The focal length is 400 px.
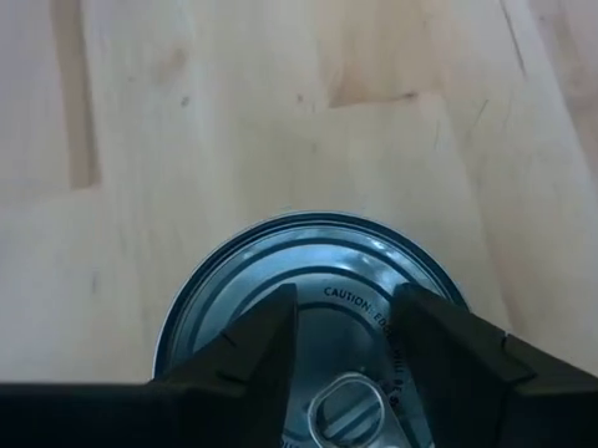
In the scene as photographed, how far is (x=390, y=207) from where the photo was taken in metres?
0.143

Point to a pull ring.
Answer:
(379, 410)

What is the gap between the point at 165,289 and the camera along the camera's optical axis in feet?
0.457

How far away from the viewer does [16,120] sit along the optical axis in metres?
0.152

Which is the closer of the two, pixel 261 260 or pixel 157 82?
pixel 261 260

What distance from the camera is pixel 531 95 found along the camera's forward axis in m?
0.151

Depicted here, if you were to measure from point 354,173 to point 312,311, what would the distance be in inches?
2.28

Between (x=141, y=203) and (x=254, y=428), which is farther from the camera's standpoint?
(x=141, y=203)

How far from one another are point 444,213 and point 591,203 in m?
0.055

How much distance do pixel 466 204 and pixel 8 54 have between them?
0.182m

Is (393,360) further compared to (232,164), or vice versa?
(232,164)

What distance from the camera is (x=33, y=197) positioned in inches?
5.77

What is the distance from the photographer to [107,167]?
148 mm

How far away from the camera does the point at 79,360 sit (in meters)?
0.135

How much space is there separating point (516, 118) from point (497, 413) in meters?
0.124

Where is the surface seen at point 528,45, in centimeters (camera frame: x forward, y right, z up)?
(15.5, 9.1, 7.1)

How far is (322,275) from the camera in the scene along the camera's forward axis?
0.113 meters

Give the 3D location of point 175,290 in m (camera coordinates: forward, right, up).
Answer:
(0.139, -0.042, -0.023)
